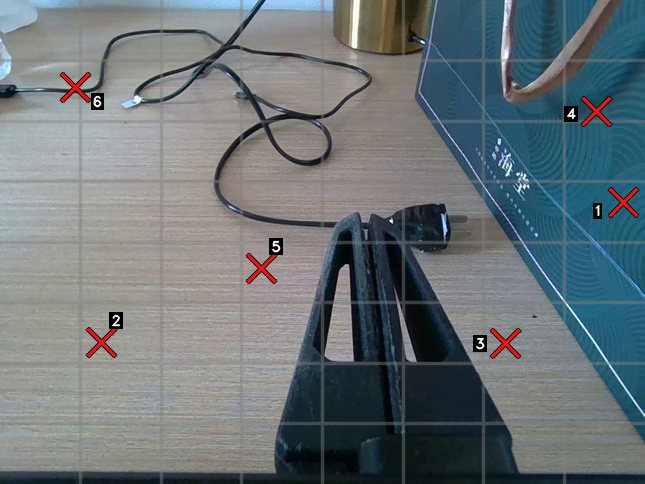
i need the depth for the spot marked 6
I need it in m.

0.443 meters

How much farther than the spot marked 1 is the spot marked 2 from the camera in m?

0.051 meters

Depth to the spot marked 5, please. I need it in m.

0.287 meters

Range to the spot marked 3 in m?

0.249 meters

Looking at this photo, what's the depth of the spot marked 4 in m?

0.207 meters

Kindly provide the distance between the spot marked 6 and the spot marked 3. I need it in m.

0.459 meters

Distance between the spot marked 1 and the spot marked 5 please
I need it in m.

0.204 meters

